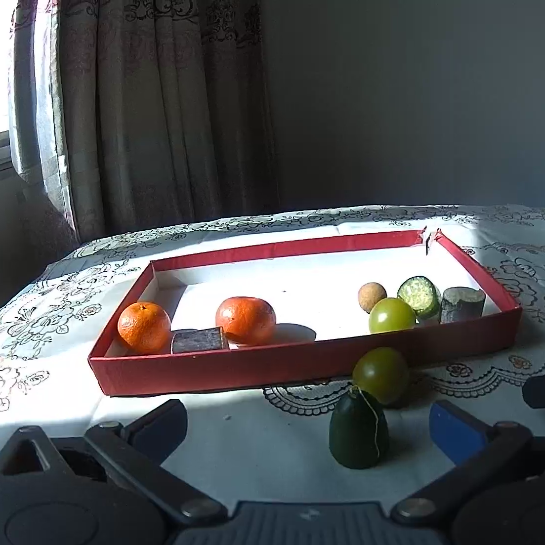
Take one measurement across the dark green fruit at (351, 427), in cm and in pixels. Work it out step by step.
Physical span ≈ 2.8 cm
Edge pixels: (329, 427), (387, 427)
Span in the image = 387 - 329 = 58 px
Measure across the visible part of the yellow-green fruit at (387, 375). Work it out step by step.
Physical span ≈ 3.2 cm
Edge pixels: (361, 357), (406, 389)
Span in the image = sqrt((406 - 361)^2 + (389 - 357)^2) = 55 px
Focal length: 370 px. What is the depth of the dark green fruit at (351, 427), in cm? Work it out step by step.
Depth = focal length * physical span / span in the image = 370 * 2.8 / 58 = 17.9 cm
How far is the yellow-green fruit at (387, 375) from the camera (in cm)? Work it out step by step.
Depth = focal length * physical span / span in the image = 370 * 3.2 / 55 = 21.5 cm
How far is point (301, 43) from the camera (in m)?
1.064
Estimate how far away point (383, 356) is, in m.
0.211
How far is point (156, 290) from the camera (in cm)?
37.0
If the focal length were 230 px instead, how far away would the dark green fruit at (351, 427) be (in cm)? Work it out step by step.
Depth = focal length * physical span / span in the image = 230 * 2.8 / 58 = 11.1 cm
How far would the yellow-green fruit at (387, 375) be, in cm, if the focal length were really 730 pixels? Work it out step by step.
Depth = focal length * physical span / span in the image = 730 * 3.2 / 55 = 42.5 cm
